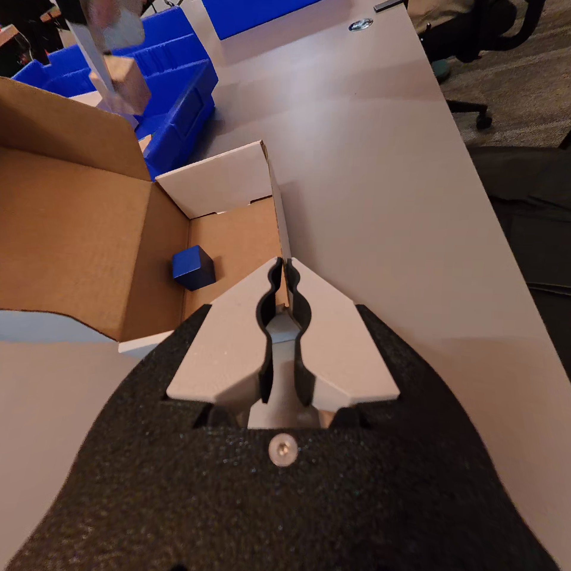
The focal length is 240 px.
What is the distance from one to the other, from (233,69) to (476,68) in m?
1.802

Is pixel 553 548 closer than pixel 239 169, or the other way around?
pixel 553 548

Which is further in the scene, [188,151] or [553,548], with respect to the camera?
[188,151]

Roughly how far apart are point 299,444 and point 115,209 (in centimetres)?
20.7

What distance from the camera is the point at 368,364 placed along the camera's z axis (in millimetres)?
73

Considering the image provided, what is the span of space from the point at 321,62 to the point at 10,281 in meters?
0.436

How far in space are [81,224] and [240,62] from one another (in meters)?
0.441

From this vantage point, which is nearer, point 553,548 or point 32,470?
point 553,548

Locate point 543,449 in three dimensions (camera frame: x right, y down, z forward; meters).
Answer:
(0.124, 0.079, 0.115)

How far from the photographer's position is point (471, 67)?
1.421 metres

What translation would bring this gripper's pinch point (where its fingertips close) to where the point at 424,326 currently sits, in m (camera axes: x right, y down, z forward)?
(0.089, 0.041, 0.001)

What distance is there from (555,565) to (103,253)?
0.219 metres

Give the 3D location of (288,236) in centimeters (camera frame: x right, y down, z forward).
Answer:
(0.2, -4.3, 21.1)

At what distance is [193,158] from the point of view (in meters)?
0.319

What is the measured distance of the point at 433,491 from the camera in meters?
0.044

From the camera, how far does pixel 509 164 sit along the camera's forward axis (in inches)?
10.29

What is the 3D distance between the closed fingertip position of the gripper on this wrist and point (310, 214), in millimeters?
89

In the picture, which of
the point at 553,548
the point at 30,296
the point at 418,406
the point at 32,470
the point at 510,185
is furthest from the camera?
the point at 510,185

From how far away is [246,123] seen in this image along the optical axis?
32.4 centimetres

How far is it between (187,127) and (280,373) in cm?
31.0

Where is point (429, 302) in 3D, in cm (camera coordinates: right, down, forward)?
(9.6, 1.1, 16.0)

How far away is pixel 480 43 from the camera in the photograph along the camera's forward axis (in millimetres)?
737

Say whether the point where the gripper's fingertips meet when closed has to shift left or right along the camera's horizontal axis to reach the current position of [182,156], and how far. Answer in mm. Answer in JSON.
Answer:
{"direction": "left", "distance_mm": 130}

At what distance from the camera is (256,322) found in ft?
0.287

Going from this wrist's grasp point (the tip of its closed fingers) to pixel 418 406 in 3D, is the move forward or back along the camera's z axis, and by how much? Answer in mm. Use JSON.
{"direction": "back", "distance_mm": 91}

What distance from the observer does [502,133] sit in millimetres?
1144

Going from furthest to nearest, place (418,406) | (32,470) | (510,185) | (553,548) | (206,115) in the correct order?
1. (206,115)
2. (510,185)
3. (32,470)
4. (553,548)
5. (418,406)
